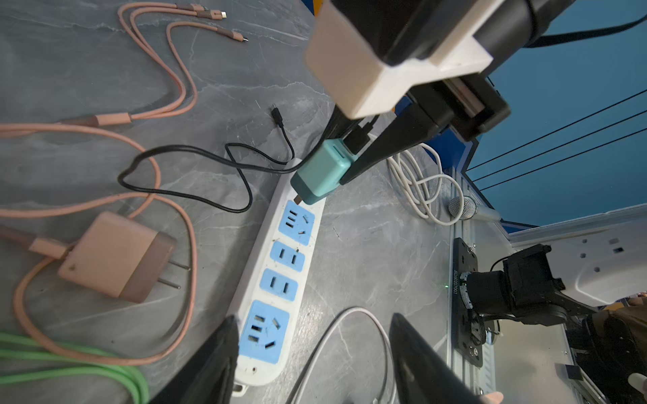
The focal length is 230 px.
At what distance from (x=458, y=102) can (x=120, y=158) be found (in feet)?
0.79

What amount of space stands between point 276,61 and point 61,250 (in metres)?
0.31

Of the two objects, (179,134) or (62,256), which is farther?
(179,134)

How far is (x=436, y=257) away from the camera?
400mm

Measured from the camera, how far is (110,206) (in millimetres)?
167

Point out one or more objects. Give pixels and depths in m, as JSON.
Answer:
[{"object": "teal plug", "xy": [320, 174], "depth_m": 0.168}]

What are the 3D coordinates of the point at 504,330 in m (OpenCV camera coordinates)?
(0.383, 0.253, 0.461)

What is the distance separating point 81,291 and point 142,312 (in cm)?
3.7

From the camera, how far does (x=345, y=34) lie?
68 mm

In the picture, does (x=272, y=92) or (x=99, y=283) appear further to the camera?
(x=272, y=92)

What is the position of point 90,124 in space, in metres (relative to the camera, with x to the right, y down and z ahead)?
(-0.171, -0.052, 0.171)

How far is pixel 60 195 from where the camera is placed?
0.15m

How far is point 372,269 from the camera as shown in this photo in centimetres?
30.1

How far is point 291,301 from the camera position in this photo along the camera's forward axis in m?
0.19

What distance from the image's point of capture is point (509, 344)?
452 millimetres

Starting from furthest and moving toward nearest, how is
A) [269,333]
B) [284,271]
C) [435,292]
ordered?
[435,292] > [284,271] > [269,333]

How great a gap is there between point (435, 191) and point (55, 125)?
52.7cm

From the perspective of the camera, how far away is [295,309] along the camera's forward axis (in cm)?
19.2
